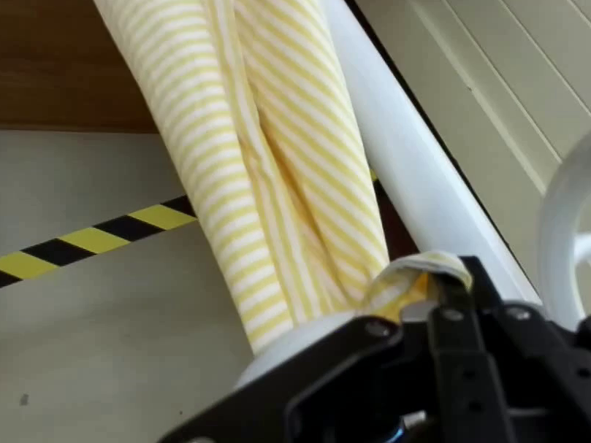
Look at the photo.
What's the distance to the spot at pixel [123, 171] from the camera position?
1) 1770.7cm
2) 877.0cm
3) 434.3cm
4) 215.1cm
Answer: 4
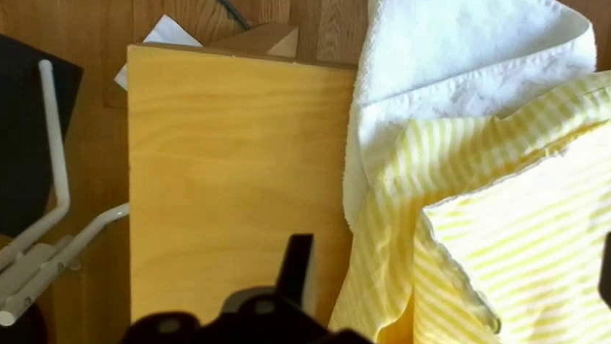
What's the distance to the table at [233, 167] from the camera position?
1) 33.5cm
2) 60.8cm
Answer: 1
